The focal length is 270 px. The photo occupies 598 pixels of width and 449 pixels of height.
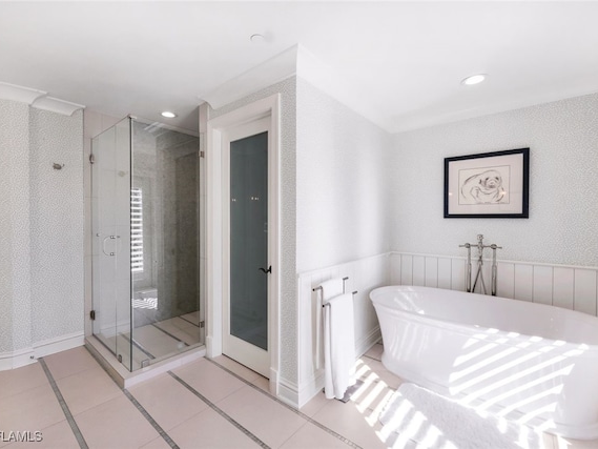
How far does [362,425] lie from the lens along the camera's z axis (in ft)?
5.81

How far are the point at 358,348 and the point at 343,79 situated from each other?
247 cm

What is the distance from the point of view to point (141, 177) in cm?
277

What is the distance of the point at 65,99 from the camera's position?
2.69 metres

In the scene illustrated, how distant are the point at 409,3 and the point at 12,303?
3.83 m

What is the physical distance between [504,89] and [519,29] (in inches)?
35.5

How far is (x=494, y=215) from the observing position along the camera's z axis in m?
2.66

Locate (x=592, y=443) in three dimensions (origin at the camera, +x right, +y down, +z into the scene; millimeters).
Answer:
(1776, 1323, 1599)

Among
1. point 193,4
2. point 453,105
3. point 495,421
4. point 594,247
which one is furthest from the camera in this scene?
point 453,105

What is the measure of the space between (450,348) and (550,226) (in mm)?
1523

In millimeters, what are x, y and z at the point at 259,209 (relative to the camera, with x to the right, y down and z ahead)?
(-344, -127, 2393)

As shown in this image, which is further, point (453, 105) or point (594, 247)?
point (453, 105)

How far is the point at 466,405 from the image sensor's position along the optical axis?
6.37ft

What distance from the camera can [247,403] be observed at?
200 centimetres

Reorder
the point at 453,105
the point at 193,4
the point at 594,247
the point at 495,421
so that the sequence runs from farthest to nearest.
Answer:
the point at 453,105
the point at 594,247
the point at 495,421
the point at 193,4

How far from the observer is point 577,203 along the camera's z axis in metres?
2.28

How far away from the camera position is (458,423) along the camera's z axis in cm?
176

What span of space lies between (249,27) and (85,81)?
1.63 meters

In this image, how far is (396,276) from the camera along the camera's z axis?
129 inches

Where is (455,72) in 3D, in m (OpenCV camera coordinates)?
(1.23, -1.19, 2.11)

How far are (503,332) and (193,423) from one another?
214 cm

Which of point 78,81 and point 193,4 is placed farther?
point 78,81

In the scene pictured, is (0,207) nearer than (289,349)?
No
